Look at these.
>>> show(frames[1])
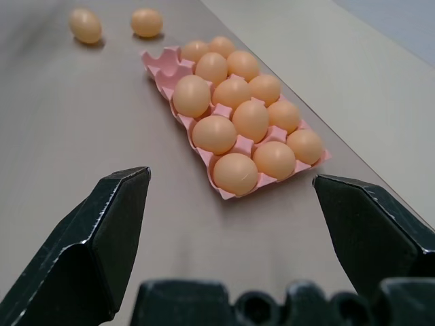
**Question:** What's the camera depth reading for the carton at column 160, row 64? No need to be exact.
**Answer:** 13 inches

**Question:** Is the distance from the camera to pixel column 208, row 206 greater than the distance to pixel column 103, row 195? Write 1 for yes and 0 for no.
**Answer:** 1

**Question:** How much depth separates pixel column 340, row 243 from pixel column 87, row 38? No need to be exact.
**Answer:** 10 inches

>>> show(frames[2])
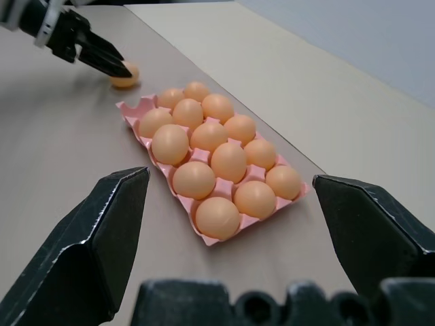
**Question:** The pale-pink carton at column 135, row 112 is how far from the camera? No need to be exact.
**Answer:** 14 inches

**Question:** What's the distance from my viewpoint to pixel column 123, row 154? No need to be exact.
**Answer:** 13 inches

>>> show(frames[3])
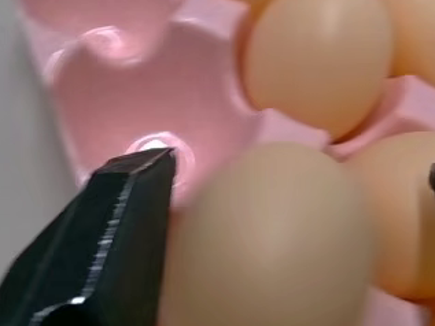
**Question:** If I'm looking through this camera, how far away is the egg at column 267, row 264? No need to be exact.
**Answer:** 4 inches

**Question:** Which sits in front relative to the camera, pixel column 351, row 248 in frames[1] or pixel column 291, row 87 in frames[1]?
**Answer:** Pixel column 351, row 248 in frames[1]

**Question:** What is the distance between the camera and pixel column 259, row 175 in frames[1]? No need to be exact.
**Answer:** 10 inches

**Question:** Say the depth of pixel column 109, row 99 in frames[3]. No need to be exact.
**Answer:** 5 inches

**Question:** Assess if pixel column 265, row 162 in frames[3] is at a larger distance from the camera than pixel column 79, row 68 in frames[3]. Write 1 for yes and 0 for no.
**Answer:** 0

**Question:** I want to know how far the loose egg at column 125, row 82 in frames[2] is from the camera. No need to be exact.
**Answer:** 16 inches

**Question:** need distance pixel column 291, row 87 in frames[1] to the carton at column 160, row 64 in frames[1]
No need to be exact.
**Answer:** 7 inches

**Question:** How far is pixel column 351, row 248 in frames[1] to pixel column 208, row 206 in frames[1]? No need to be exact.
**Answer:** 7 inches

